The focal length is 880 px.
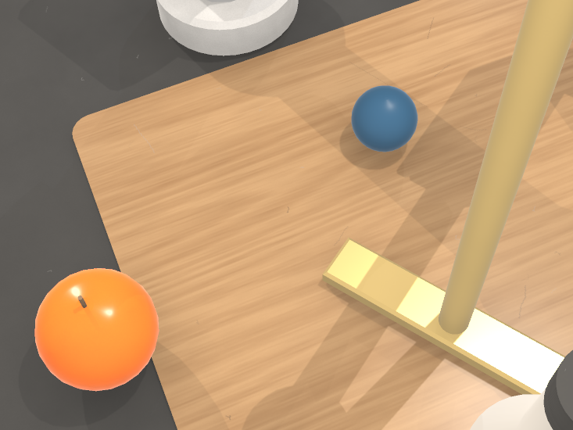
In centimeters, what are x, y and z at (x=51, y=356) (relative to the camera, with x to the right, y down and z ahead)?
(-12.5, 7.5, 46.8)

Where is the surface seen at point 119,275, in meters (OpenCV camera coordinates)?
(-0.092, 0.033, 0.487)

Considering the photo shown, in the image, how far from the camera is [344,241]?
551mm

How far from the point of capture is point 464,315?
1.582 ft

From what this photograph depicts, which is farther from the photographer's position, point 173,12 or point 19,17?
point 19,17

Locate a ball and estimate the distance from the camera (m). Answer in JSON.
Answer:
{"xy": [384, 118], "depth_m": 0.550}

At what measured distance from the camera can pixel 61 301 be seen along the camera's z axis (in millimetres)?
470

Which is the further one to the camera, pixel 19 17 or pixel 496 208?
pixel 19 17

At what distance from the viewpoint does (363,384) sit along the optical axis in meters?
0.50

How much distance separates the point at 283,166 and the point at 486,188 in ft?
0.74

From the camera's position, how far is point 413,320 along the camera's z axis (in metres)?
0.51

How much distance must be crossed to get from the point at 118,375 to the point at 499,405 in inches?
8.48

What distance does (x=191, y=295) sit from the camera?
53.6 centimetres

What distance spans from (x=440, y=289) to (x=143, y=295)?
173mm

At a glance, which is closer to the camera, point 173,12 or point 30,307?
point 30,307

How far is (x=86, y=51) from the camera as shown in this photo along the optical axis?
640mm

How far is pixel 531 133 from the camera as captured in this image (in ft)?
1.10

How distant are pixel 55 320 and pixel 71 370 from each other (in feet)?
0.09
